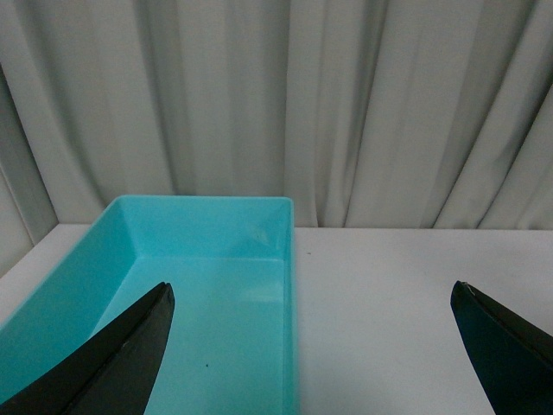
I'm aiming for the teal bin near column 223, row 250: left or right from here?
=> Left for the teal bin.
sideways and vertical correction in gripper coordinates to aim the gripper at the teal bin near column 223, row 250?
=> You'd move 3.3 inches to the left and 8.9 inches down.
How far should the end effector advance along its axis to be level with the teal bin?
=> 12.8 inches or so.
